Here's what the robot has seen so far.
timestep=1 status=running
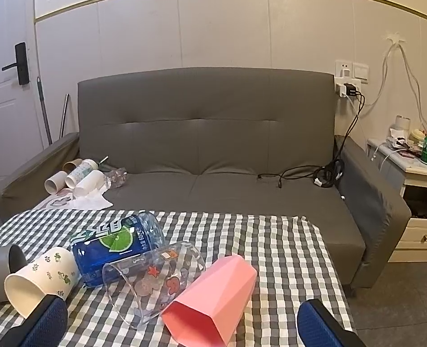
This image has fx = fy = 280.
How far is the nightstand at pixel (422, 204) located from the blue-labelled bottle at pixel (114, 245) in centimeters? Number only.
121.6
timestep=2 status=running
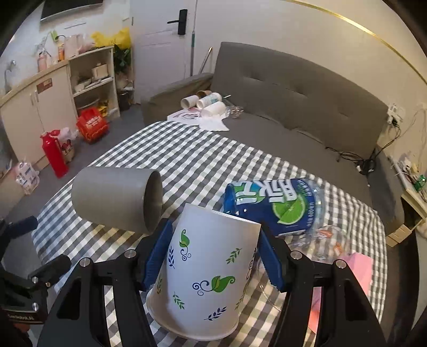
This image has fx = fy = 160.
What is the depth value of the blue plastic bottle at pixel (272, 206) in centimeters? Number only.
14.3
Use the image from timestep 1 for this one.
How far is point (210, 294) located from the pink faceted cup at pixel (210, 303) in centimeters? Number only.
1.2
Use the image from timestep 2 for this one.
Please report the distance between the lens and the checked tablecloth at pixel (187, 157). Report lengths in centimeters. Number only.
27.9
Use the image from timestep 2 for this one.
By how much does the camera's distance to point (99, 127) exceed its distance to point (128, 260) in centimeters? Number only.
104.9
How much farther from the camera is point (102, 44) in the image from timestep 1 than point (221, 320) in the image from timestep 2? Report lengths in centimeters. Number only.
110.5
